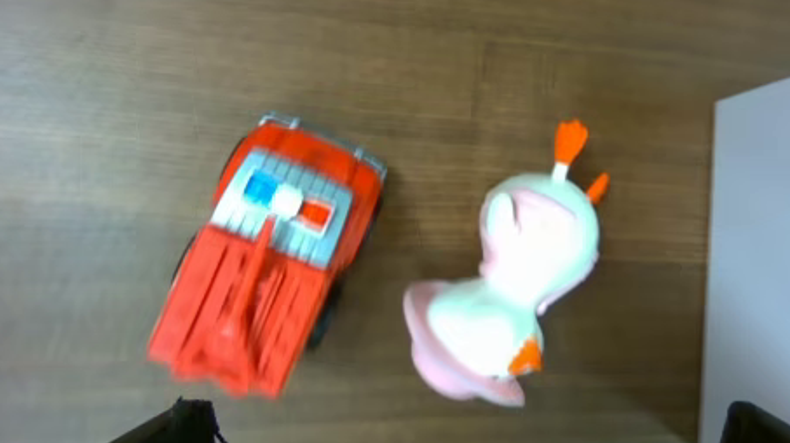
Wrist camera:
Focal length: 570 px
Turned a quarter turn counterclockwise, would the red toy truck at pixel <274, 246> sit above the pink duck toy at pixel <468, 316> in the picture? no
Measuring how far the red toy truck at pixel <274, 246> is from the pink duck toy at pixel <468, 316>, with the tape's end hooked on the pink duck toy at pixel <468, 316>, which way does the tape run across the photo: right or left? left
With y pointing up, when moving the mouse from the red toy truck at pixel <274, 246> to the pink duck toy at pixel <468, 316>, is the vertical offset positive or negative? negative
